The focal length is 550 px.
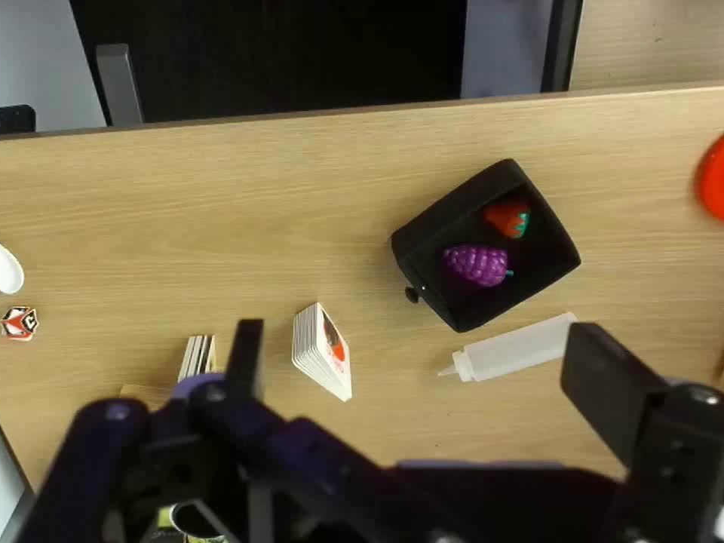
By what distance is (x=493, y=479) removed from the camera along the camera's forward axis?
0.095 metres

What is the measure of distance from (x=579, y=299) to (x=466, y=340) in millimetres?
157

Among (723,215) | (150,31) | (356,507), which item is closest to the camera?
(356,507)

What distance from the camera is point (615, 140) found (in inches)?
25.62

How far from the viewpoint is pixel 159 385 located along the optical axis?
31.51 inches

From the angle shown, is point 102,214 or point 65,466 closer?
point 65,466

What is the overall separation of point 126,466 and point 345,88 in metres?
1.364

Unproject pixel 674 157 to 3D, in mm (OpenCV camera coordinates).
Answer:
(355, -131, 667)

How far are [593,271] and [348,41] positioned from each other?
2.785ft

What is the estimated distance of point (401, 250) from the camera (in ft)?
2.147

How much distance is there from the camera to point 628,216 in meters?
0.703

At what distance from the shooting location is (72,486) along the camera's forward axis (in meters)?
0.084

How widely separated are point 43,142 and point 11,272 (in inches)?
7.33

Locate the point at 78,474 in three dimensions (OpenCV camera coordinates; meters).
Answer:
(-0.046, 0.033, 0.086)

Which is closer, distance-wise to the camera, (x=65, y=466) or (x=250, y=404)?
(x=65, y=466)

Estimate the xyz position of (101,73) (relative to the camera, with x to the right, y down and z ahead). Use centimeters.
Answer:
(-60.7, -46.2, 124.7)

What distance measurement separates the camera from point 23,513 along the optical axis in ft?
3.017

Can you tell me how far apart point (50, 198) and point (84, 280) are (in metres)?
0.118

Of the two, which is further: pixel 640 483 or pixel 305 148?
pixel 305 148

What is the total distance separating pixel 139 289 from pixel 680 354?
759 mm

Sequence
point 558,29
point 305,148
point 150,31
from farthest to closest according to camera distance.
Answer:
point 150,31
point 558,29
point 305,148

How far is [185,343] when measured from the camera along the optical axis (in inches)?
29.94

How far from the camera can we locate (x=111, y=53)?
122.8cm
